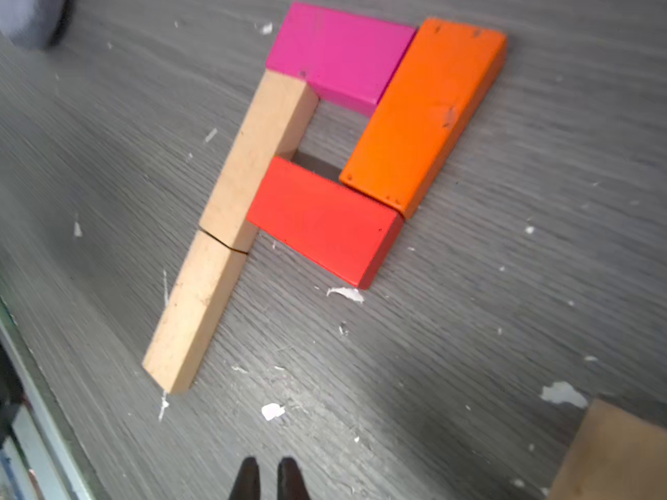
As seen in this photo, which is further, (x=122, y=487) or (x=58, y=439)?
(x=58, y=439)

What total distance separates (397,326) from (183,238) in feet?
0.409

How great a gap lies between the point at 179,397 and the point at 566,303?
0.569 feet

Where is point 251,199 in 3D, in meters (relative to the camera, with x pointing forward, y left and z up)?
(0.155, 0.038, 0.021)

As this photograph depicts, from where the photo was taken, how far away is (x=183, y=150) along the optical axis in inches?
7.67

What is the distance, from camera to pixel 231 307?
16.8cm

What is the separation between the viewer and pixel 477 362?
0.127 meters

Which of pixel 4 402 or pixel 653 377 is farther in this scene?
pixel 4 402

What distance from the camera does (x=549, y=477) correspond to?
0.378 feet

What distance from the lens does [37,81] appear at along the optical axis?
274 mm

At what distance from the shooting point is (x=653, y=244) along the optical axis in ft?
0.386

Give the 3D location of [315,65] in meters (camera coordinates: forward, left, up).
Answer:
(0.152, 0.009, 0.072)

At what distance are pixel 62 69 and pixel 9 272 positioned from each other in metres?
0.166

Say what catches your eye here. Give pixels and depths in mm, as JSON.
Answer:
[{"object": "spare tan block", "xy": [633, 494], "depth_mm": 98}]

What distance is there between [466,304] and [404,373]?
0.107ft

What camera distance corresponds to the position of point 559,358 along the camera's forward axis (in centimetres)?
12.0

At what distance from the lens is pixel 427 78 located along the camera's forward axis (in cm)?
13.4
